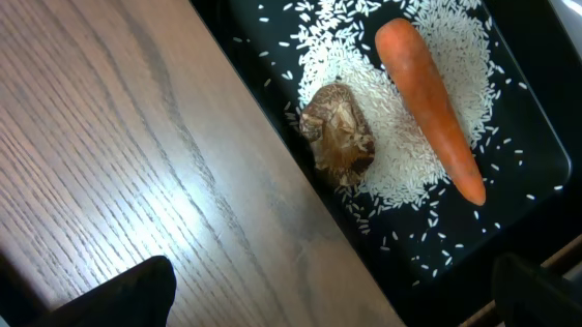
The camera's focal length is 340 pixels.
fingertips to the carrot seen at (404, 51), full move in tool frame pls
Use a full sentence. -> To touch the carrot seen at (404, 51), the robot must shift its gripper 4.4 centimeters right, 3.8 centimeters up and 14.4 centimeters forward.
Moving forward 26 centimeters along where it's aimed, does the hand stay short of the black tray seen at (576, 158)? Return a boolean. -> False
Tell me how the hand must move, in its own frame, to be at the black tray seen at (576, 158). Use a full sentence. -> Measured from the fingertips in the gripper frame, the black tray seen at (576, 158) lies 18.4 centimeters right, 4.3 centimeters down and 15.5 centimeters forward.
